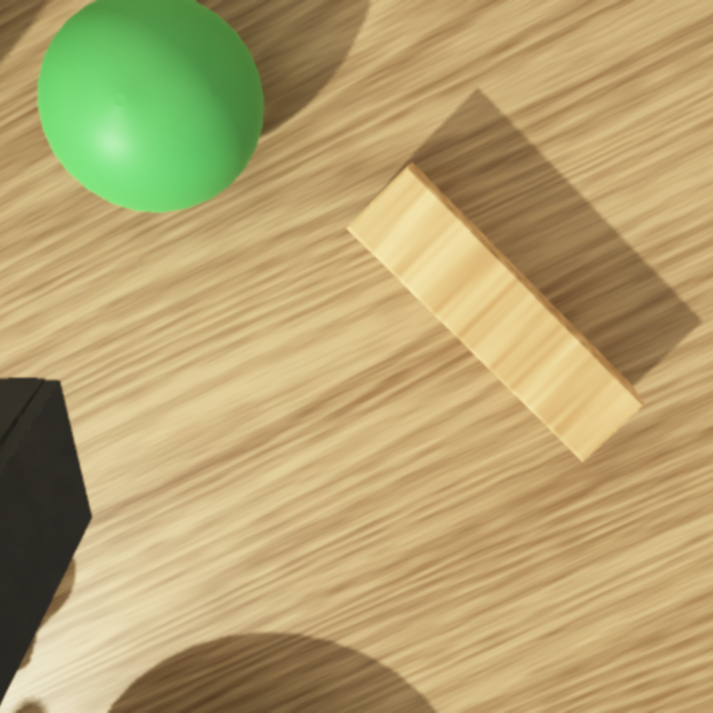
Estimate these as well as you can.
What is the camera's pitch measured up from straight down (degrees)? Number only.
13
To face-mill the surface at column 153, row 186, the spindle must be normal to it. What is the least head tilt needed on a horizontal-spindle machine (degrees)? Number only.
41
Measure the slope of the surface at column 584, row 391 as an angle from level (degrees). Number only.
0
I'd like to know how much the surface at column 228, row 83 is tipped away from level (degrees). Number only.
57
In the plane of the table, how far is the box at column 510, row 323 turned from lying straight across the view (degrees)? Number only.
44
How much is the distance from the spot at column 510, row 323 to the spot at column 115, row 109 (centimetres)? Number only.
11.3
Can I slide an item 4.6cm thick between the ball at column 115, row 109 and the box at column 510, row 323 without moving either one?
no
